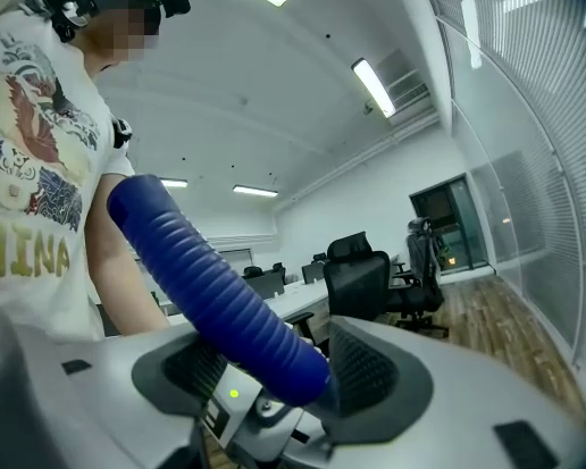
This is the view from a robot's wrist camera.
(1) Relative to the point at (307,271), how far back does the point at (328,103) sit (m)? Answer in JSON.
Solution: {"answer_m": 0.49}
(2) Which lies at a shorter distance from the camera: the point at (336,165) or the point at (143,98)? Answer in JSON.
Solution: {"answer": "point at (143,98)"}
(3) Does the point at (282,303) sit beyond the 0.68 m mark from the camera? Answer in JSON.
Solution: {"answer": true}
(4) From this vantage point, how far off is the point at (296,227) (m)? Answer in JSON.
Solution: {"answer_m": 5.20}
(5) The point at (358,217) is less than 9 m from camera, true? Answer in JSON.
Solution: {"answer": true}
